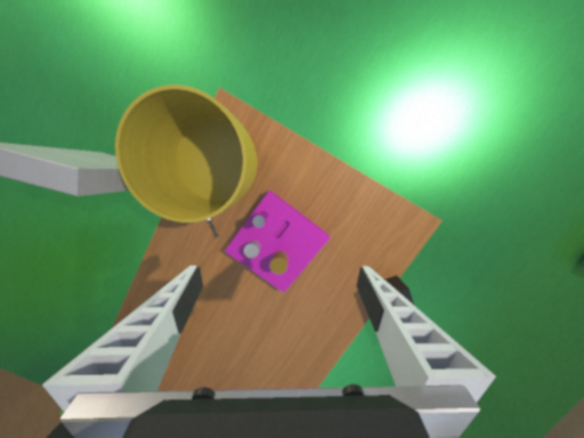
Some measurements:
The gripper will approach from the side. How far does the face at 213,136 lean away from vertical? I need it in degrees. 90
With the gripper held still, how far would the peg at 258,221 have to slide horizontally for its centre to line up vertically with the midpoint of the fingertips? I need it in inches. 1.2
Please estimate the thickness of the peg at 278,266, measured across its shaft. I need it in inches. 0.7
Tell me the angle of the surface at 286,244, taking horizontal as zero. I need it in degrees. 1
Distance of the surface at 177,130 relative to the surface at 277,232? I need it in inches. 5.5
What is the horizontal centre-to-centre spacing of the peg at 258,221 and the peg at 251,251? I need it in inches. 1.4
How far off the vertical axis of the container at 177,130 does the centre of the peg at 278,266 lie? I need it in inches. 4.8
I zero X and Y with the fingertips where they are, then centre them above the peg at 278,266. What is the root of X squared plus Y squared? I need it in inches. 1.7
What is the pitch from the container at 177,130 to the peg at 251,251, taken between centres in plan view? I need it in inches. 3.8
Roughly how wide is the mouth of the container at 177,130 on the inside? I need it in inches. 3.6
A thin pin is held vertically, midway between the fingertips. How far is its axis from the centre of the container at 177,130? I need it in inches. 3.9
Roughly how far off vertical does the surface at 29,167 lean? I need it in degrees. 90
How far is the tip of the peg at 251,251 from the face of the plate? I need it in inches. 0.5
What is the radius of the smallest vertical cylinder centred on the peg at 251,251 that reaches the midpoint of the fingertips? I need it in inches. 1.9
